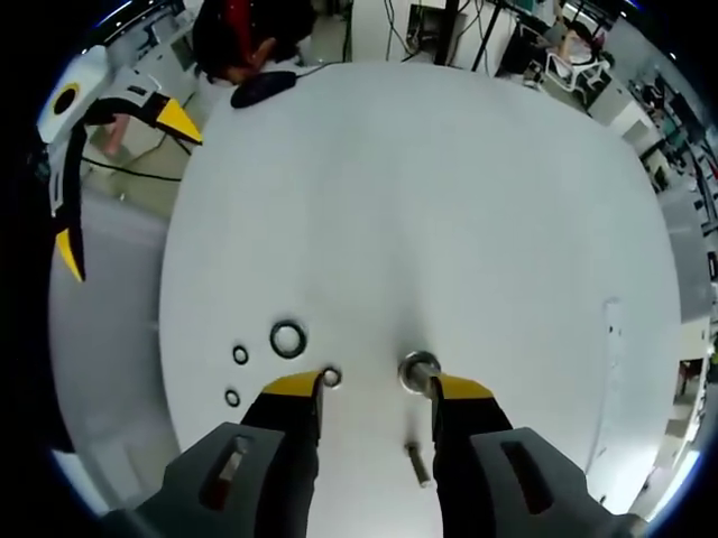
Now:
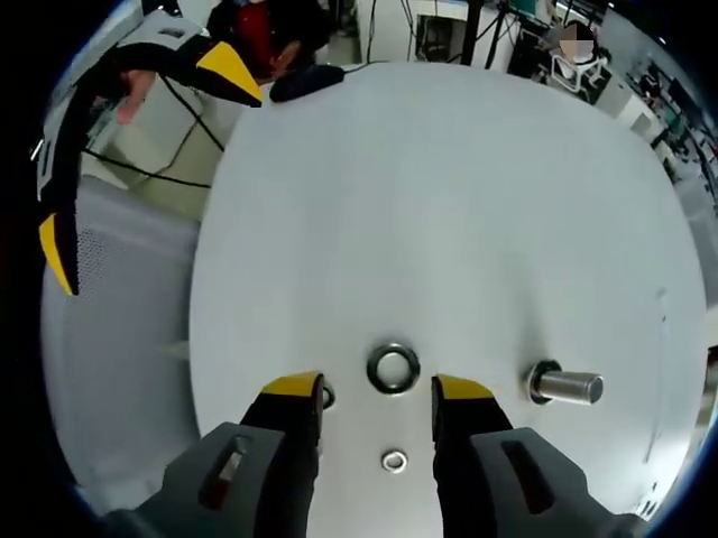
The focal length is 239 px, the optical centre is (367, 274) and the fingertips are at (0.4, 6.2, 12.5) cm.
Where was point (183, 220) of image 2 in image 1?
[154, 216]
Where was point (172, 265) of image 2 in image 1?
[145, 252]
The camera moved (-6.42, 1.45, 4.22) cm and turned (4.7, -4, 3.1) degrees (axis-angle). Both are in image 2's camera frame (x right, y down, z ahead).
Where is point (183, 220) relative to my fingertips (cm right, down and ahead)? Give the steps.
In image 1: (154, 216)
Lens distortion: too large to triangulate
Estimated depth ≈ 18.6 cm
Right of the camera ≈ -18.8 cm
Down from the camera ≈ -5.5 cm
Offset = (right, down, depth) - fingertips = (-18.8, -5.5, 18.6) - (0.4, 6.2, 12.5) = (-19.2, -11.7, 6.1) cm
Between the fingers? no
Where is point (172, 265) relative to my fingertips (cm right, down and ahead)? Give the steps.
In image 1: (145, 252)
Lens distortion: significant, but it mostly cancels in the depth
With the camera's turn undone = (145, 252) rotated by (-4.7, 4, -3.1) degrees = (174, 283)
Disparity in y = 283 - 265 = 18 px
Pixels from centre = 283 - 274 = 9 px
Depth = (focal length × move down - pixels from centre × move ahead) / disparity = (239 × 1.45 - 9 × 4.22) / 18 = (346.55 - 37.98) / 18 = 308.57 / 18 = 17.1 cm
Right of the camera ≈ -18.5 cm
Down from the camera ≈ -0.9 cm
Offset = (right, down, depth) - fingertips = (-18.5, -0.9, 17.1) - (0.4, 6.2, 12.5) = (-18.9, -7.1, 4.6) cm
Between the fingers? no
